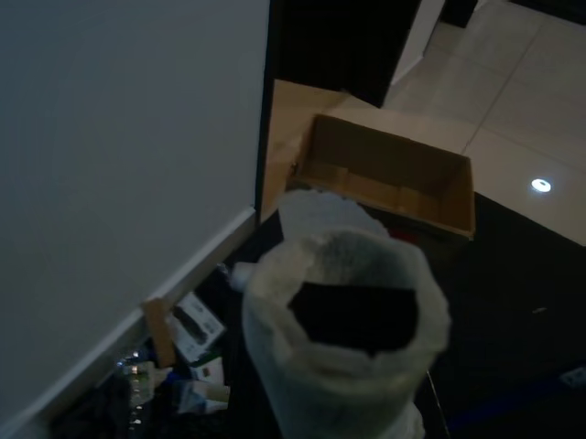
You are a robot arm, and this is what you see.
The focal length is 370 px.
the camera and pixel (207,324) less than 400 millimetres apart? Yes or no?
No.

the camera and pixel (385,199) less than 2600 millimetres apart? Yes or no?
Yes.

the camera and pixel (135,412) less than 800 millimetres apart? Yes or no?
Yes.

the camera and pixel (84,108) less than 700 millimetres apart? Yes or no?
Yes.

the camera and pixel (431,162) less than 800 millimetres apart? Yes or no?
No.

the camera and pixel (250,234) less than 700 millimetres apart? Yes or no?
No.

